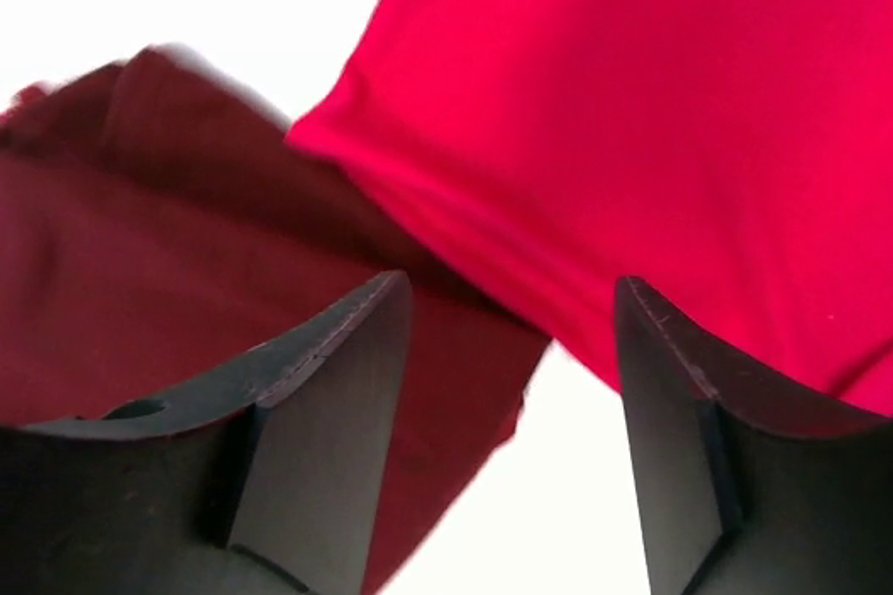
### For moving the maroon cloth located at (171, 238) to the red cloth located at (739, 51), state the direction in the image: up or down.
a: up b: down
a

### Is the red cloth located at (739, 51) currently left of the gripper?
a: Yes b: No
b

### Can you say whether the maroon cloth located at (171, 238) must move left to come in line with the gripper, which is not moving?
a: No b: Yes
a

